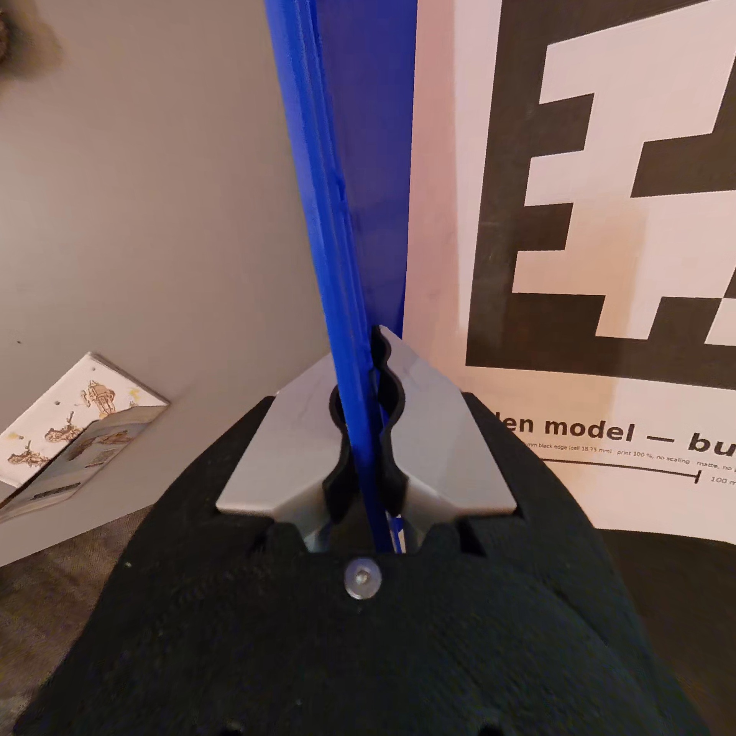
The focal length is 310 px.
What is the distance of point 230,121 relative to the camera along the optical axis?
27.5 centimetres

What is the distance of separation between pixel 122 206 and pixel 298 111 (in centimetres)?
31.4

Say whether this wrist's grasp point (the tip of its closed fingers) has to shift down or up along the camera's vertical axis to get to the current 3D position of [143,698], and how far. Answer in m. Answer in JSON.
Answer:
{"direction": "down", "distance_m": 0.056}

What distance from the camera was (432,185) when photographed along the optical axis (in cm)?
13.8

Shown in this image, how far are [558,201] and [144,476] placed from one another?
1.542ft

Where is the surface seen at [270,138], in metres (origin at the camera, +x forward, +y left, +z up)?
(0.288, 0.091, 0.213)

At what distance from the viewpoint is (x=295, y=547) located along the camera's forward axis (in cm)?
5.7

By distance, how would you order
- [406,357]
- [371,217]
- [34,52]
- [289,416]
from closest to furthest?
[289,416] < [406,357] < [371,217] < [34,52]

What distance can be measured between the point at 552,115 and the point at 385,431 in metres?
0.13

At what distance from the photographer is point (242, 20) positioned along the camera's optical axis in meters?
0.25

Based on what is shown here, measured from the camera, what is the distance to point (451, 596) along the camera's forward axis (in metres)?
0.05

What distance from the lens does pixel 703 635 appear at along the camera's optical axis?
197mm

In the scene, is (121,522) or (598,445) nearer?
(598,445)

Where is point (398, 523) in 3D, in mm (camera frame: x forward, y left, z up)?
(113, -11, -57)

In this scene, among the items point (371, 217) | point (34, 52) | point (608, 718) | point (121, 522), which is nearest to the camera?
point (608, 718)

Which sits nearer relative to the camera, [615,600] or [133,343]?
[615,600]

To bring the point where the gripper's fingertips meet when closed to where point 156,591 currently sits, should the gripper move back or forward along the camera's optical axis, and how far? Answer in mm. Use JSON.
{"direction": "back", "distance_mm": 101}

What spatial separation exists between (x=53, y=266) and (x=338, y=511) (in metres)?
0.36

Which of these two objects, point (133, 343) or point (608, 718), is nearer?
point (608, 718)

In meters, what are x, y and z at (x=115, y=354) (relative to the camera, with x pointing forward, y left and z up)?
(0.315, 0.258, 0.014)

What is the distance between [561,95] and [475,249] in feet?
0.19

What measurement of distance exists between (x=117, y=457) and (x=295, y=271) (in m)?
0.29

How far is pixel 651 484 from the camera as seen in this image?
0.469 feet

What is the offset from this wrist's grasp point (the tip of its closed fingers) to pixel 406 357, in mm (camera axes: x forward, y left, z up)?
(-41, -14, -11)

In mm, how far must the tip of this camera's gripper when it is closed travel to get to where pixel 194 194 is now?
255

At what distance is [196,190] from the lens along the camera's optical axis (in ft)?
0.94

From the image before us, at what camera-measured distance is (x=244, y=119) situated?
0.28m
